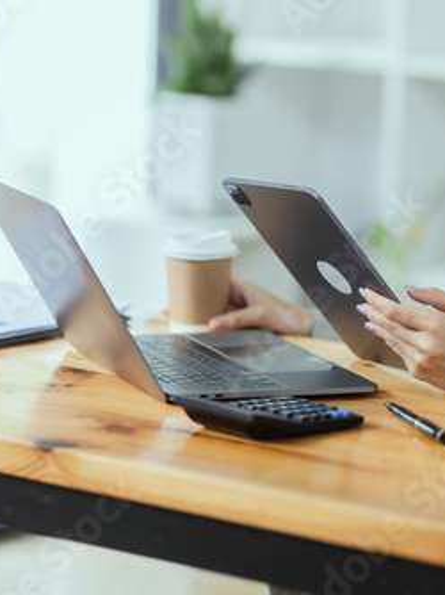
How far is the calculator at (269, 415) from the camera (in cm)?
186.5
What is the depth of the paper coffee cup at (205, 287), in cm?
232.5
